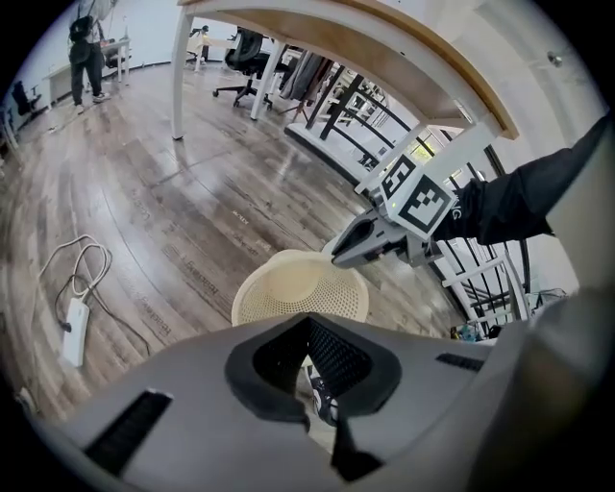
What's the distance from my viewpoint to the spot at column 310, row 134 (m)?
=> ~1.075 m
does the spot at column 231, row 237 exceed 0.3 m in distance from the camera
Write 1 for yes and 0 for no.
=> 1
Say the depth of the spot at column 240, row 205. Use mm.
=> ~600 mm
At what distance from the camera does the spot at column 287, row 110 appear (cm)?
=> ~121.3 cm
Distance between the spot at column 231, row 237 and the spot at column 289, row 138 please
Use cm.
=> ~103.3 cm
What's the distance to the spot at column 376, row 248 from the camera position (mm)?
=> ~187 mm
